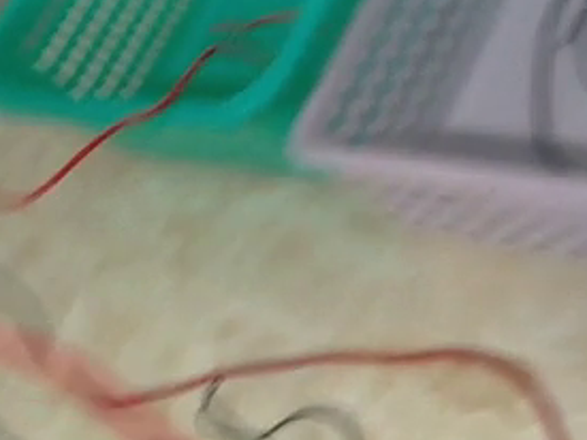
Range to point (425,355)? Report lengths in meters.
0.358 m
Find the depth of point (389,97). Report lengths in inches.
15.2 in
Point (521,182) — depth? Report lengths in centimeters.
27.5 cm
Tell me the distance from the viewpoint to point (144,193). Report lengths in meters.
0.532 m
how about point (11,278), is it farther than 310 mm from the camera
yep
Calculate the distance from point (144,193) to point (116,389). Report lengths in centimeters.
13.4 cm
